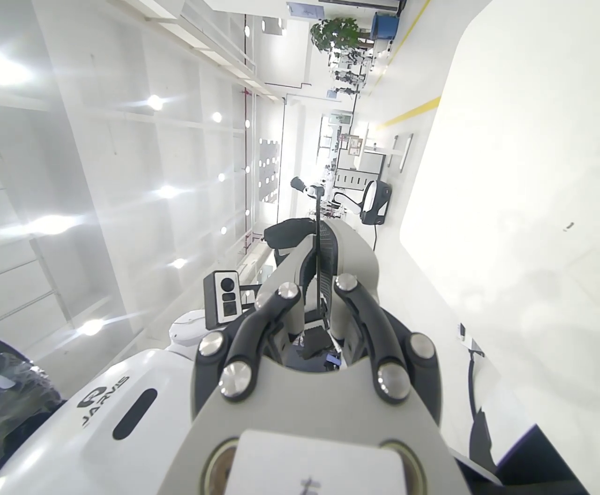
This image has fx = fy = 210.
### Can you tell how much farther the camera is from the spot at [277, 95] than from the spot at [352, 189] (centimeters)? Roughly is fine. Digits only.
346

### Identify whichever of the spot at [318, 158] and the spot at [111, 443] lies farther from the camera.
spot at [318, 158]

### Check: the spot at [193, 93] nearer than 700 cm to camera? Return a boolean.
True

### Could you check which is nearer to the camera, the spot at [93, 264] or the spot at [492, 301]?
spot at [492, 301]

### Based on this photo, what's the distance between the spot at [111, 443] and the spot at [277, 95] (centimeters)? Roughly is fine. Digits only.
870

